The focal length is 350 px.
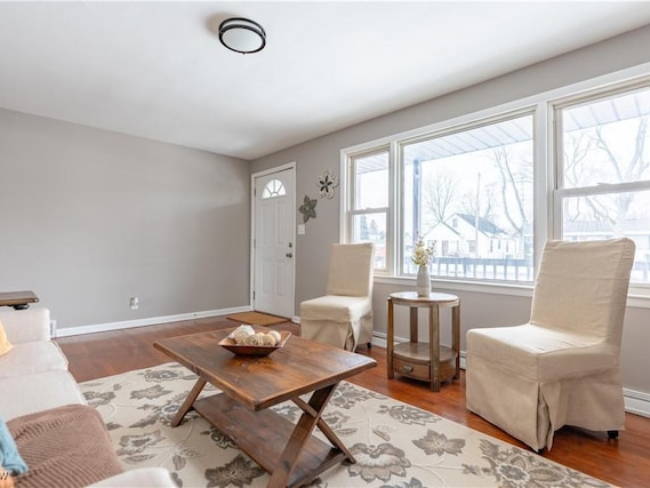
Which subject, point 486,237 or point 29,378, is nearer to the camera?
point 29,378

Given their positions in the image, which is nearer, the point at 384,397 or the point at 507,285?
the point at 384,397

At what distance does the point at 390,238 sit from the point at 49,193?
3.57 metres

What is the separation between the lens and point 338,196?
401 centimetres

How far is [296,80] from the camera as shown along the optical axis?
285 centimetres

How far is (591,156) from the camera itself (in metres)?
2.43

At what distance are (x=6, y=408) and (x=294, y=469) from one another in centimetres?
104

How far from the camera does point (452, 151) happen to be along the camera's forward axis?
3.17 metres

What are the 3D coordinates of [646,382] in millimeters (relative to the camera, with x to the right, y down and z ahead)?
(1882, 812, 2155)

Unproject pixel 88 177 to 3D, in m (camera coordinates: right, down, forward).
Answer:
(-2.64, -0.74, 3.80)

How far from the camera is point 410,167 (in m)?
3.48

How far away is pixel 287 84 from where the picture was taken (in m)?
2.91

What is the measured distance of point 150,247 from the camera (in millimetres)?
4299

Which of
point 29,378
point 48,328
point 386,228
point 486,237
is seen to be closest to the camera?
point 29,378

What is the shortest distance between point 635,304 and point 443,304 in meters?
1.07

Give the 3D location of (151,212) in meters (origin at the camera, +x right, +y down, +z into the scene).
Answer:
(-2.18, -0.40, 4.30)

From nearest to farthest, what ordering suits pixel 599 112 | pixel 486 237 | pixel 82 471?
pixel 82 471
pixel 599 112
pixel 486 237

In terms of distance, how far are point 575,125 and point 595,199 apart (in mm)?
540

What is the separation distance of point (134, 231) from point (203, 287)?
1165mm

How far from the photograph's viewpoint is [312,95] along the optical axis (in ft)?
10.3

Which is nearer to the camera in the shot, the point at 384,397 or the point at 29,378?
the point at 29,378

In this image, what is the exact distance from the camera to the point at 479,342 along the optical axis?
6.63 feet

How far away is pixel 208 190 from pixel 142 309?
178 cm
